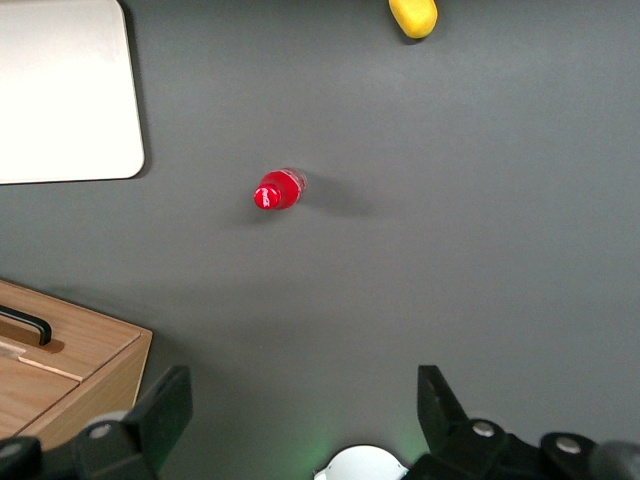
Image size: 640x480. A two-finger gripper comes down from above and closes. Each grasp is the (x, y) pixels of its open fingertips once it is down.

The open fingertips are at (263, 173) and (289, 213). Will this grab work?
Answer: Yes

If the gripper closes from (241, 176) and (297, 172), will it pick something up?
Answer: No

